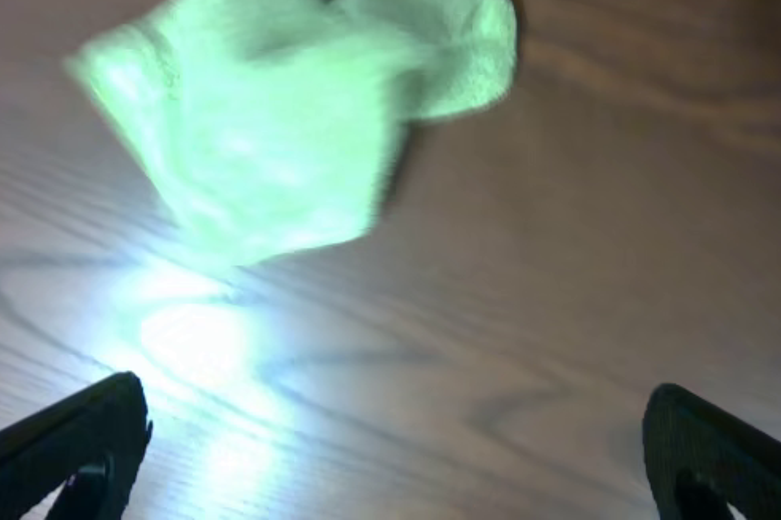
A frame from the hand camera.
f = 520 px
Along the gripper's forward direction, how far do the fingertips have left to the green cloth at (309, 45)?
(A) 322 mm
(B) 217 mm
B
Homework: given the wrist camera view, must the robot's hand move up or down to point directly at the green cloth at (309, 45)?
(A) down
(B) up
B
For alignment with the green cloth at (309, 45), would you move the gripper left or right?
(A) left
(B) right
A
